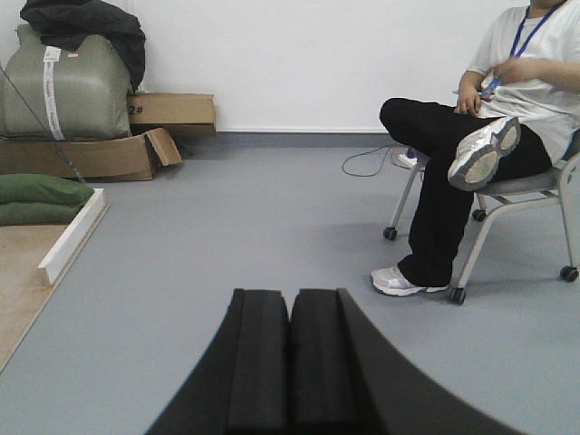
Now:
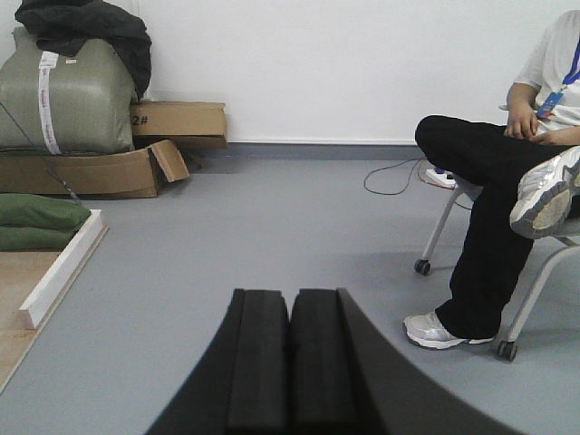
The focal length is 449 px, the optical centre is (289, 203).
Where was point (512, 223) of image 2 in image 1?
[449, 178]
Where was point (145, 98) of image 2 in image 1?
[140, 90]
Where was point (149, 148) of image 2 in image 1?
[145, 134]
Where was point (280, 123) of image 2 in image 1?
[265, 113]
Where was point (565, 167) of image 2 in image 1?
[492, 133]
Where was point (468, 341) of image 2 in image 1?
[426, 289]
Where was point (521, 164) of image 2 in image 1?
[460, 133]
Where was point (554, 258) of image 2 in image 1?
[492, 214]
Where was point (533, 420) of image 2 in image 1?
[475, 346]
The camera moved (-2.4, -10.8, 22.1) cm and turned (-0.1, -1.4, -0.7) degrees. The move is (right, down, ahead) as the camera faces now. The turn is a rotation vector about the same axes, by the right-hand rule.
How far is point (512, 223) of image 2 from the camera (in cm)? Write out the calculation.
Match in image 1: (449, 178)
Lens distortion: small
Without the rotation = (449, 178) rotated by (0.1, 1.4, 0.7) degrees = (462, 179)
Parallax in x = 462 - 512 = -50 px
Pixels from centre = 462 - 289 = 173 px
Depth = (focal length × move right - pixels from centre × move ahead) / parallax = (449 × (-2.4) - 173 × 22.1) / (-50) = (-1077.6 - 3823.3) / (-50) = -4900.9 / (-50) = 98.0 cm
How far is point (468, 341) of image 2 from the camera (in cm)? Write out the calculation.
Match in image 1: (426, 289)
Lens distortion: small
Without the rotation = (426, 289) rotated by (0.1, 1.4, 0.7) degrees = (437, 291)
Parallax in y = 291 - 341 = -50 px
Pixels from centre = 291 - 203 = 88 px
Depth = (focal length × move down - pixels from centre × move ahead) / parallax = (449 × (-10.8) - 88 × 22.1) / (-50) = (-4849.2 - 1944.8) / (-50) = -6794 / (-50) = 135.9 cm
